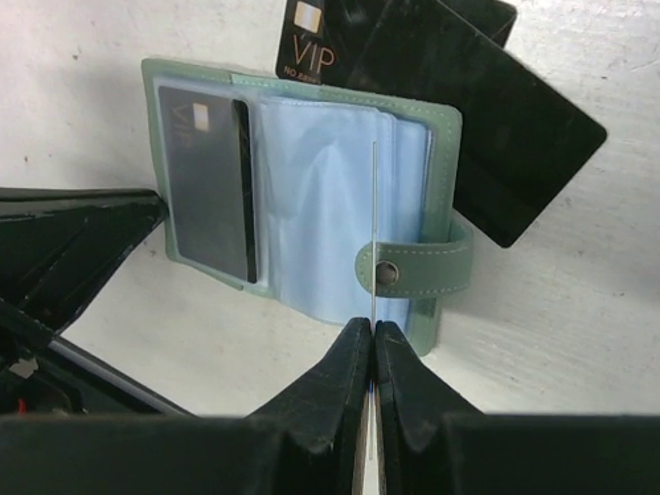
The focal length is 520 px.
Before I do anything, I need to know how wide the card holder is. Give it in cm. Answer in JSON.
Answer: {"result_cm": 9.8}
